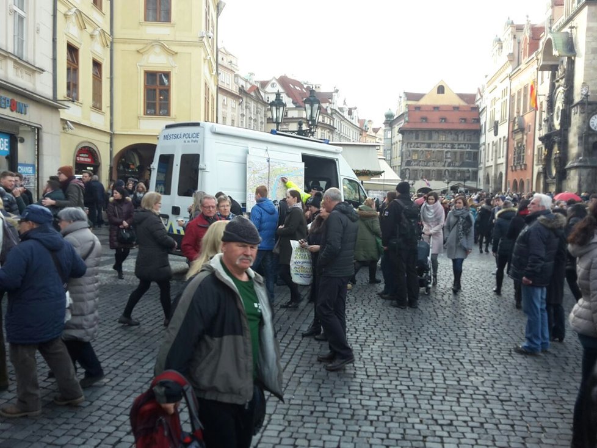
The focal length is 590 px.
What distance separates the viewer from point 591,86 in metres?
34.7

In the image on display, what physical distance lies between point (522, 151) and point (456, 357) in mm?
51061

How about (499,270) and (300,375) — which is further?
(499,270)

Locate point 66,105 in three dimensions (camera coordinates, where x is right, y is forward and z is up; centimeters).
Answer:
(-713, 1805, 363)

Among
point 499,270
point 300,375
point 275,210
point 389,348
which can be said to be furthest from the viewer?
point 499,270

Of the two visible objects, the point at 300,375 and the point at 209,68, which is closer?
the point at 300,375

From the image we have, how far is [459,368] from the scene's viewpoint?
638 centimetres

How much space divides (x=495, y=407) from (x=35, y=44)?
1566 cm

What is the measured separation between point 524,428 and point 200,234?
4400 mm

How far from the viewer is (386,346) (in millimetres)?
7195

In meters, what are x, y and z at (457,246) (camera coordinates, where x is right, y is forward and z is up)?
(2.98, 11.00, -0.42)

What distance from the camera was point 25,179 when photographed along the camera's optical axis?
16234 mm

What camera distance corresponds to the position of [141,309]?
882 cm

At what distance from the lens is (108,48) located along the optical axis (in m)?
24.9

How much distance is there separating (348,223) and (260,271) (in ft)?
13.0

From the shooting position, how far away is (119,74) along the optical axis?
25562 mm

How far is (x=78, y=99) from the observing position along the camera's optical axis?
21.3 metres

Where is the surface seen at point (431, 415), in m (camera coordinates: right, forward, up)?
(1.15, 5.05, -1.64)

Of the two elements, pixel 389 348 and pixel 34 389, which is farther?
pixel 389 348

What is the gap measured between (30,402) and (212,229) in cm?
229

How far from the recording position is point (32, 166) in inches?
655

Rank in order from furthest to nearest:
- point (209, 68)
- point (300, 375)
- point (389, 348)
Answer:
point (209, 68), point (389, 348), point (300, 375)

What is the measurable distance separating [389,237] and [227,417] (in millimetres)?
7029
